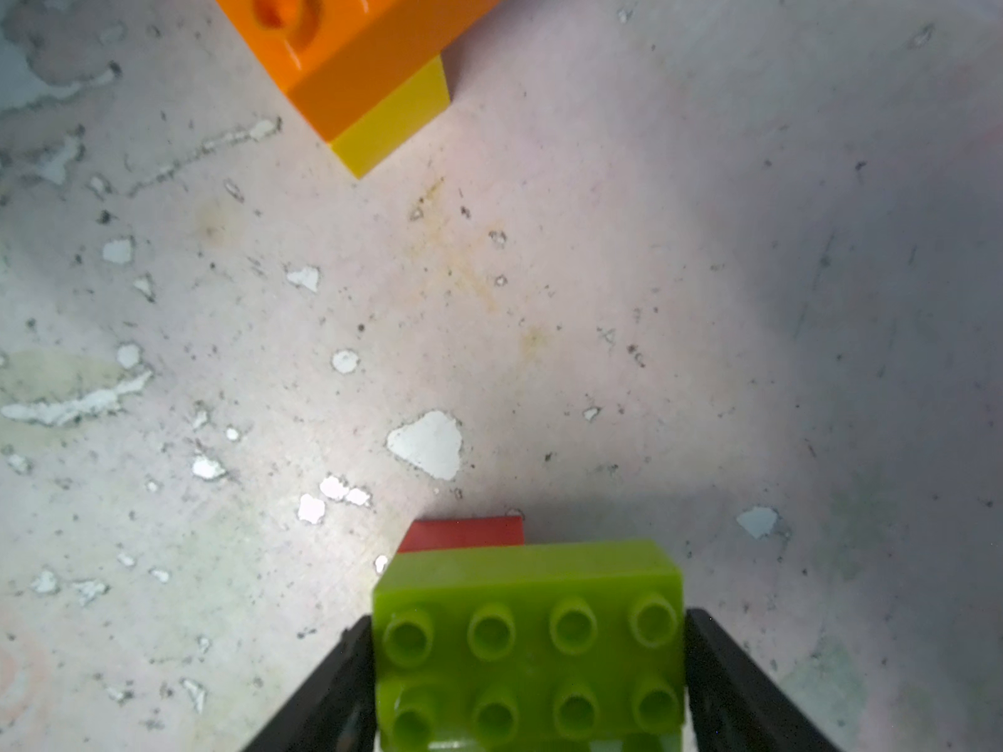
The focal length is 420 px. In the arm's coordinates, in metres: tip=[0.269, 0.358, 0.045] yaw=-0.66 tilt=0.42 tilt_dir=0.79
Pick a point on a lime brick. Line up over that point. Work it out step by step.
Lime brick: at (526, 643)
Spot straight below the gripper: (524, 629)
Gap right in the image ~ 0.000 m
Gap up in the image ~ 0.004 m
Image right, in the arm's axes = (cos(yaw), sin(yaw)) = (cos(-0.66), sin(-0.66)) = (0.790, -0.613)
Image up, in the arm's axes = (-sin(yaw), cos(yaw)) = (0.613, 0.790)
Move = gap right * image right + gap up * image up = 0.000 * (0.790, -0.613) + 0.004 * (0.613, 0.790) = (0.002, 0.003) m
Target = tip + move = (0.269, 0.358) + (0.002, 0.003) = (0.271, 0.361) m
Distance to move = sqrt(0.002**2 + 0.003**2) = 0.004 m
Lined up before moving (within 0.02 m)? 0.004 < 0.02, so yes
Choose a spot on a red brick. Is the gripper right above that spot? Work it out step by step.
Red brick: at (467, 534)
Spot straight below the gripper: (524, 629)
Gap right in the image ~ -0.015 m
Gap up in the image ~ 0.013 m
Image right, in the arm's axes = (cos(yaw), sin(yaw)) = (cos(-0.66), sin(-0.66)) = (0.790, -0.613)
Image up, in the arm's axes = (-sin(yaw), cos(yaw)) = (0.613, 0.790)
Move = gap right * image right + gap up * image up = -0.015 * (0.790, -0.613) + 0.013 * (0.613, 0.790) = (-0.004, 0.019) m
Target = tip + move = (0.269, 0.358) + (-0.004, 0.019) = (0.265, 0.377) m
Distance to move = sqrt((-0.004)**2 + 0.019**2) = 0.019 m
Lined up (within 0.02 m)? 0.019 < 0.02, so yes
